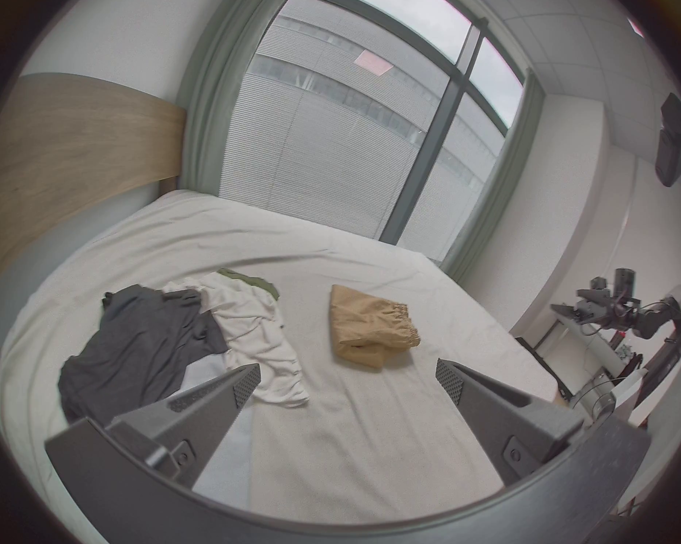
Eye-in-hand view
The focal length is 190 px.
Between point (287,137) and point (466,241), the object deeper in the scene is point (466,241).
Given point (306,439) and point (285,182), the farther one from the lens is point (285,182).
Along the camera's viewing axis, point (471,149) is 1252 millimetres out.
